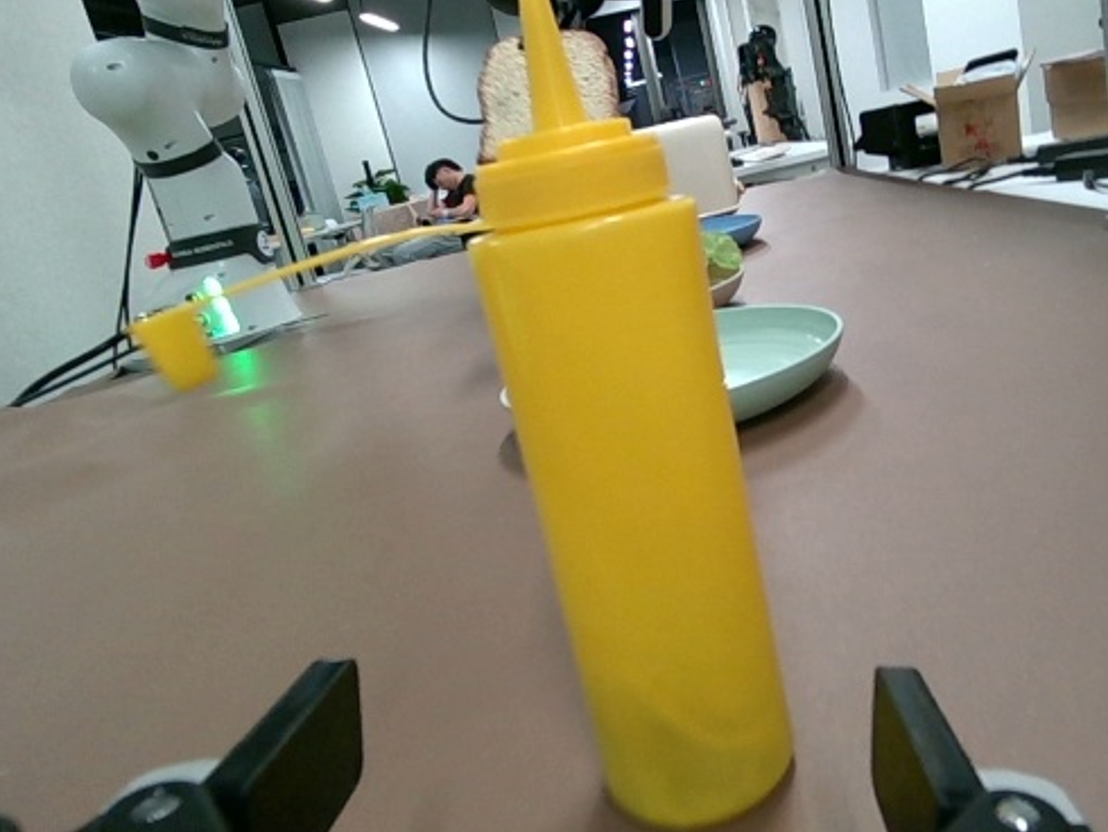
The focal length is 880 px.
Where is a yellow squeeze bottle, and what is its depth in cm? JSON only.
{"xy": [589, 261], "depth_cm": 15.8}
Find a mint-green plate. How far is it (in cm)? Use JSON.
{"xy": [758, 351], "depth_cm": 55.0}
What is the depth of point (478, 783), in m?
0.22
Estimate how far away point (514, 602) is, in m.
0.31
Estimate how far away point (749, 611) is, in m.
0.19
